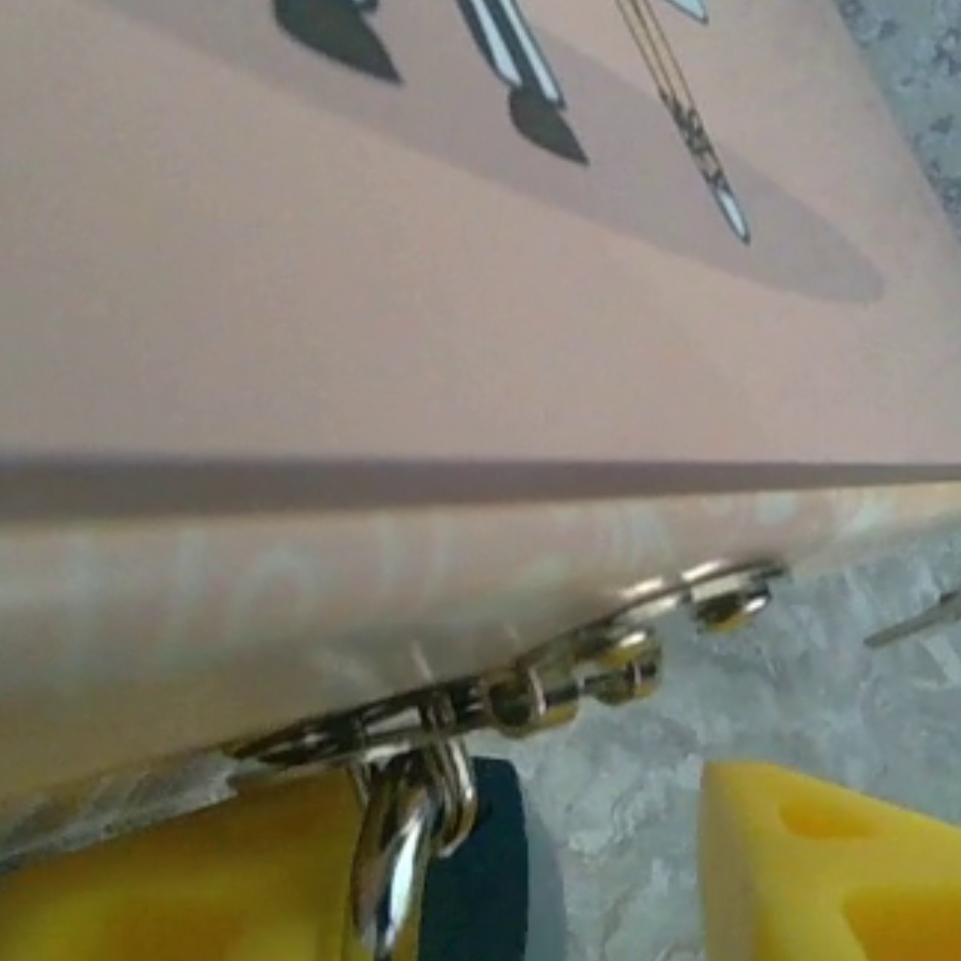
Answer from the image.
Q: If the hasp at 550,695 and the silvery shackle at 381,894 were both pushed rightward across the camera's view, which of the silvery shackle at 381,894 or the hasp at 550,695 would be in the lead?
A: the hasp
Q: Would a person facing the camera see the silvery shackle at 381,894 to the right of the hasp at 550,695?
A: yes
